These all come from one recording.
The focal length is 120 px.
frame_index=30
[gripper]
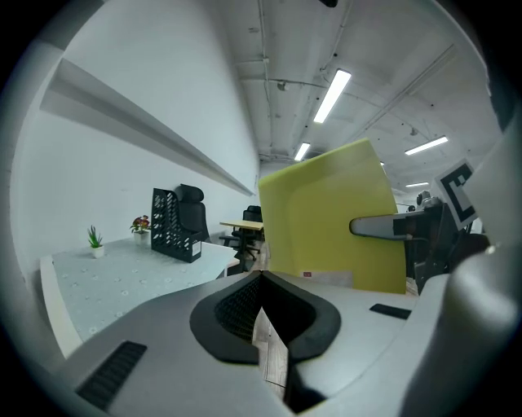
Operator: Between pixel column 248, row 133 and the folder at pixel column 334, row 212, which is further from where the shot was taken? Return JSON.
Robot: {"result": "pixel column 248, row 133"}
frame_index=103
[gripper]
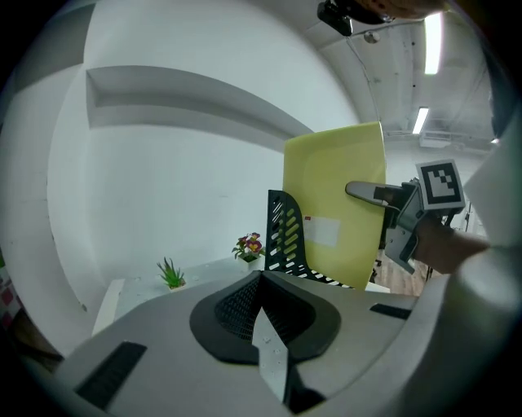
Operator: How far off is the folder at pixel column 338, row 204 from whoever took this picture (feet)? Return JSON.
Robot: {"result_ft": 0.7}
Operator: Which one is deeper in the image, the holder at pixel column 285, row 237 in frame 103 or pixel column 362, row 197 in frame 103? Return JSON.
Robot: {"result": "holder at pixel column 285, row 237 in frame 103"}
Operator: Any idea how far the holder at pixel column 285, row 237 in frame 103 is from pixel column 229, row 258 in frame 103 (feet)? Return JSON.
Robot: {"result_ft": 1.2}
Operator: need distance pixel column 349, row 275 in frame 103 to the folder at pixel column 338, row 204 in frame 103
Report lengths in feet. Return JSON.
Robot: {"result_ft": 0.5}
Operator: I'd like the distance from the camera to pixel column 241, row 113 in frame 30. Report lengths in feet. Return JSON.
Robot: {"result_ft": 6.2}
